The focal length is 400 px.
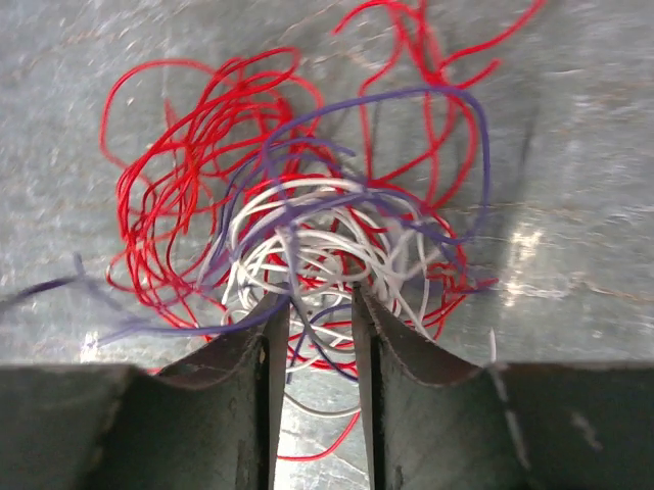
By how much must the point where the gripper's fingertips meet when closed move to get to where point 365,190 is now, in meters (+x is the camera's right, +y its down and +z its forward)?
(0.019, -0.041, 0.014)

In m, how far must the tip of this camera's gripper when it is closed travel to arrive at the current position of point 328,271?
0.020

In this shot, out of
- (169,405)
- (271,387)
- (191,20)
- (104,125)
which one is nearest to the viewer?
(169,405)

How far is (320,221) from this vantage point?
0.562 feet

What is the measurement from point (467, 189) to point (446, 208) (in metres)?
0.011

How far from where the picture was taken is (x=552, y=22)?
13.9cm

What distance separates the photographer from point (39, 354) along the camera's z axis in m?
0.268

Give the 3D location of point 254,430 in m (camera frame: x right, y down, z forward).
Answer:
(-0.013, 0.033, 0.071)

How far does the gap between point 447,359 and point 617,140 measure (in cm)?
11.3

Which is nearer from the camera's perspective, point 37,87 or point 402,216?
point 402,216

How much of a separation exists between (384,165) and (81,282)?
0.649ft

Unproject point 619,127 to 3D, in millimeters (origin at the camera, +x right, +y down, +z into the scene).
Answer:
(102, -41, 136)

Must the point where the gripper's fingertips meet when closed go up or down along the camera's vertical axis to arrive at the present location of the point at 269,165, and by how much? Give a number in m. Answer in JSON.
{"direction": "up", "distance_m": 0.054}

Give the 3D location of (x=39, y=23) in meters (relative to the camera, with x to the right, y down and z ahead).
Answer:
(-0.161, -0.125, 0.223)

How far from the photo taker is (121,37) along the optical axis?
205mm

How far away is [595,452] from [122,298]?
0.246m

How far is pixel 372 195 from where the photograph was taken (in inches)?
6.45

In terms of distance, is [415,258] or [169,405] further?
[415,258]

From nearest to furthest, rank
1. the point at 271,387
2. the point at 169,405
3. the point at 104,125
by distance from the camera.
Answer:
the point at 169,405 → the point at 271,387 → the point at 104,125

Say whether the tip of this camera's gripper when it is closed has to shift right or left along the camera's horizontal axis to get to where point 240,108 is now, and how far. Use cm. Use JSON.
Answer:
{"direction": "left", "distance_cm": 3.7}

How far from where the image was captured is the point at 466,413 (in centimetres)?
4.0

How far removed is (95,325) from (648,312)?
10.94 inches

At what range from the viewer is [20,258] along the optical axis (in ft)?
0.851

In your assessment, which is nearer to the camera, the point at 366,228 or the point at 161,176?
the point at 366,228

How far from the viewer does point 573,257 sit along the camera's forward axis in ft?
0.483

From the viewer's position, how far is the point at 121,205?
0.702 feet

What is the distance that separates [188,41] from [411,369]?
188mm
